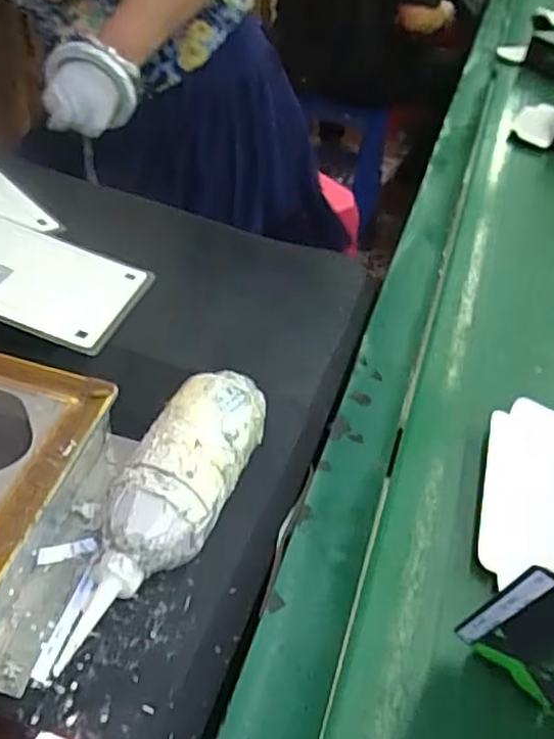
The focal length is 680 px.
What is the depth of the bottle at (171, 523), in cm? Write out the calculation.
Endpoints: (229, 370), (56, 677)
Actual size ≈ 23.9 cm
Size in the image = √((229 − 56)² + (677 − 370)²) = 352 px
Distance = focal length × actual size ÷ size in the image = 680 × 23.9 ÷ 352 = 46.2 cm
